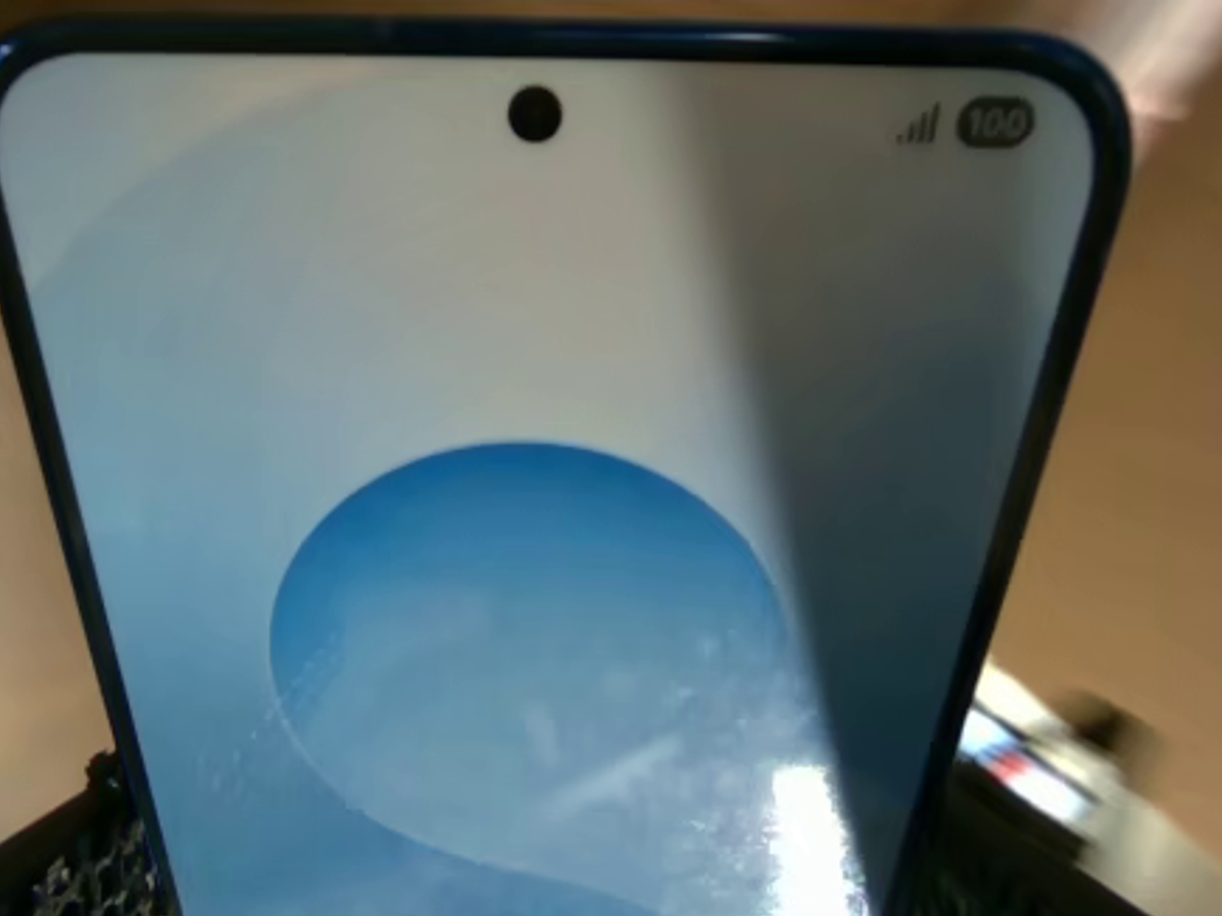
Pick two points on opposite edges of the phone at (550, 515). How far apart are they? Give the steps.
Real size ≈ 8.0 cm
Endpoints: (57, 512), (1024, 518)
Size in the image = sqrt((1024 - 57)^2 + (518 - 512)^2) = 967 px
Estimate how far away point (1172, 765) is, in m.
0.771
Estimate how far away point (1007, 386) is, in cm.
6.8
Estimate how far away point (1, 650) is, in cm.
17.9
